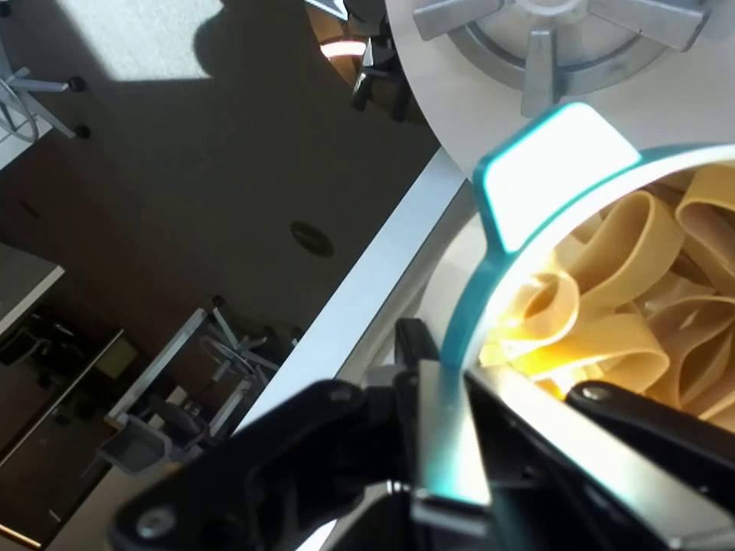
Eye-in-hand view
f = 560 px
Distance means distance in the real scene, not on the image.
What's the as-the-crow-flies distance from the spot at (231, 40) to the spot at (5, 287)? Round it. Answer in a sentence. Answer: The straight-line distance between the spot at (231, 40) and the spot at (5, 287) is 337 cm.
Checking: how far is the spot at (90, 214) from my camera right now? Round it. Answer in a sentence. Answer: As far as I can tell, the spot at (90, 214) is 360 cm from the camera.
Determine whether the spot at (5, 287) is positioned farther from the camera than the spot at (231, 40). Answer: Yes
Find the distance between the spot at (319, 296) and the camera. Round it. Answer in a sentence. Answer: The image puts the spot at (319, 296) at a depth of 288 cm.
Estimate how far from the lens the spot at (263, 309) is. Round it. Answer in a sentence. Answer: Looking through the camera, the spot at (263, 309) is about 343 cm away.
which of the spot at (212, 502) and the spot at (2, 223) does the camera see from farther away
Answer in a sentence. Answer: Looking at the spot at (212, 502) and the spot at (2, 223), the one further back is the spot at (2, 223).
